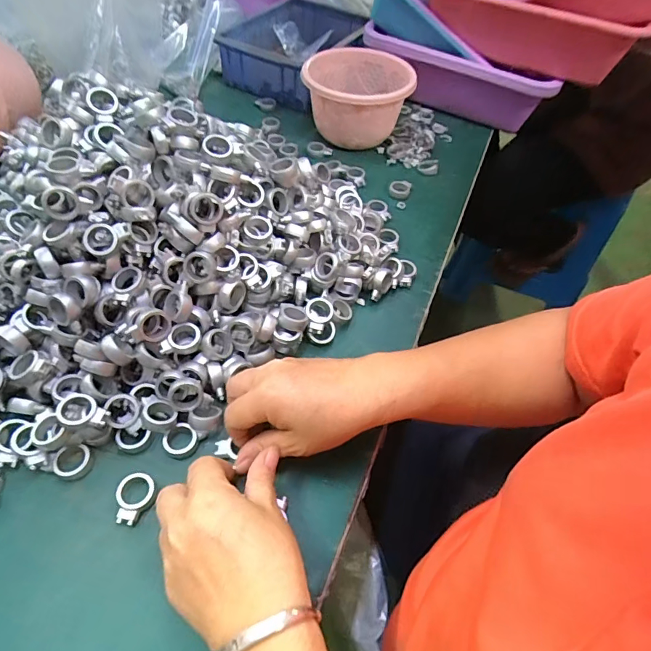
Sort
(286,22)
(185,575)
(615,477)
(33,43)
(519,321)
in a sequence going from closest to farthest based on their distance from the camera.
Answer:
1. (615,477)
2. (185,575)
3. (519,321)
4. (33,43)
5. (286,22)

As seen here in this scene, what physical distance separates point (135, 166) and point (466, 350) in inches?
12.27

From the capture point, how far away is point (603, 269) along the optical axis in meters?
1.622

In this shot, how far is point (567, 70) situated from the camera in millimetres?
540

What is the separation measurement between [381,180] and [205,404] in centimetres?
37.6

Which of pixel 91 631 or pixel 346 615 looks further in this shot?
pixel 346 615

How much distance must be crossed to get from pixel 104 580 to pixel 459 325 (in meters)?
1.224

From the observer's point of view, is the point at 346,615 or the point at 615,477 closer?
the point at 615,477

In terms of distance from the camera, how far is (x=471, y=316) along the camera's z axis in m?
1.368

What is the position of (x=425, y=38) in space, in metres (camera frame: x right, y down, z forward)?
(0.138, -0.397, 0.603)

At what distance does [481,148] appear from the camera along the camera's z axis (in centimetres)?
62.1

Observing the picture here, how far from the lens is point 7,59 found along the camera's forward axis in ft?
1.685

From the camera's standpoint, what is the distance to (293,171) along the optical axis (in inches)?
15.96

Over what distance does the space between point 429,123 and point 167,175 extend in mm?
423

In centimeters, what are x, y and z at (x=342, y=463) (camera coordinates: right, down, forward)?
(1.3, 10.9, 34.5)

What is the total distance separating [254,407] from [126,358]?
11.9 cm

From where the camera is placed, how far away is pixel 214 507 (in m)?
0.243

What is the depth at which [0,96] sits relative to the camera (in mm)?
498

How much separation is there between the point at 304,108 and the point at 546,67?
33.7cm

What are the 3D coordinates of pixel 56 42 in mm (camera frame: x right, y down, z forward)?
(-385, -405, 625)

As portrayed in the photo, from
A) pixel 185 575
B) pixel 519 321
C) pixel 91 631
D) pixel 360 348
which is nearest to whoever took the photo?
pixel 185 575

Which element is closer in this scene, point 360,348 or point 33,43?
point 360,348

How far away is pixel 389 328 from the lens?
1.412 feet
